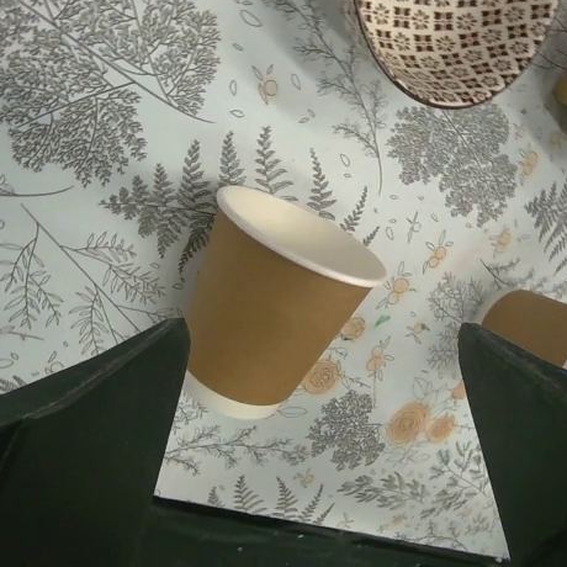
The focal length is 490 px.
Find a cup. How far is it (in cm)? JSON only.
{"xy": [284, 276], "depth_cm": 19.2}
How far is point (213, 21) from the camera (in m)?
0.219
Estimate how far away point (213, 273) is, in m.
0.212
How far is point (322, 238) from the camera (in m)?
0.258
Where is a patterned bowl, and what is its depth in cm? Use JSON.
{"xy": [451, 37], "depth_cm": 25.4}
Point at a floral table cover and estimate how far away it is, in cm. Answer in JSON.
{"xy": [109, 97], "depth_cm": 21.2}
